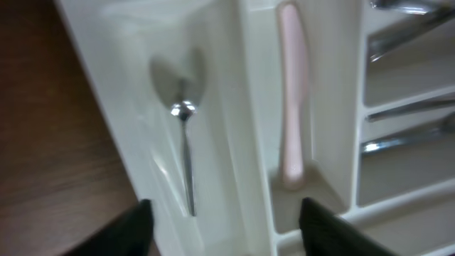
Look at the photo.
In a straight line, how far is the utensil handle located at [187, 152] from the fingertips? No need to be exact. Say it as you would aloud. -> Twelve centimetres
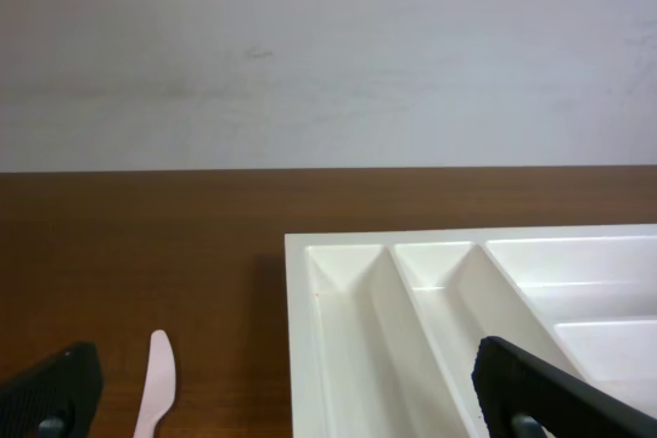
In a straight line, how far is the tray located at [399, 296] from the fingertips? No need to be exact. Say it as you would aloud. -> Twenty-four centimetres
